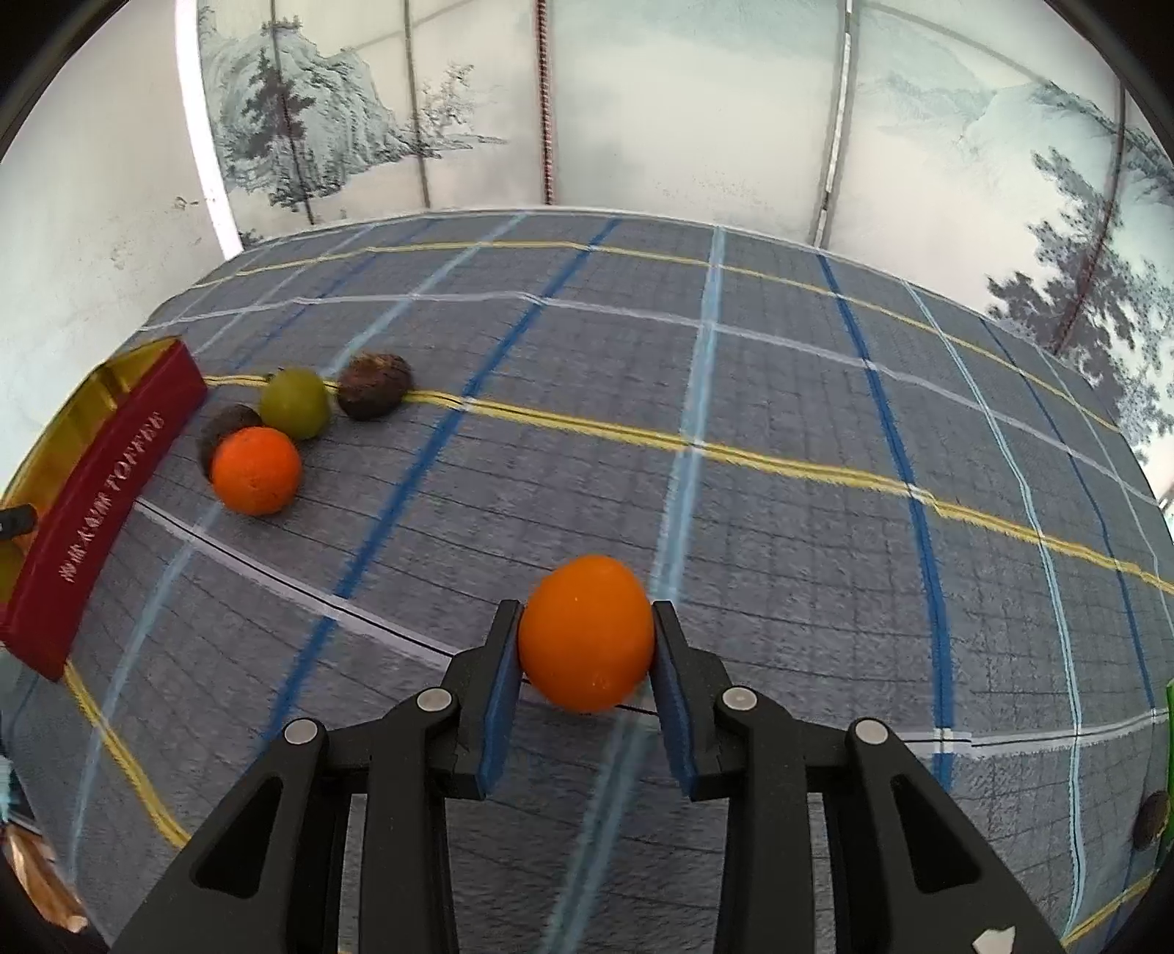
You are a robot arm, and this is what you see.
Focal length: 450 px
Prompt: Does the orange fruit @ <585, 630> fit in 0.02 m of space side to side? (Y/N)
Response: N

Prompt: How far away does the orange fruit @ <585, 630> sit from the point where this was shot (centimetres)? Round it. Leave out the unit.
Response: 10

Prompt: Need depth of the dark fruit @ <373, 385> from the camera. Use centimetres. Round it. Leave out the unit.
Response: 19

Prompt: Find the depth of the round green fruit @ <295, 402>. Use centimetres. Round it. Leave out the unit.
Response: 17

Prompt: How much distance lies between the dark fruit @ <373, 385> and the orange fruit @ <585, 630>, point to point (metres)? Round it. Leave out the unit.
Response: 0.15

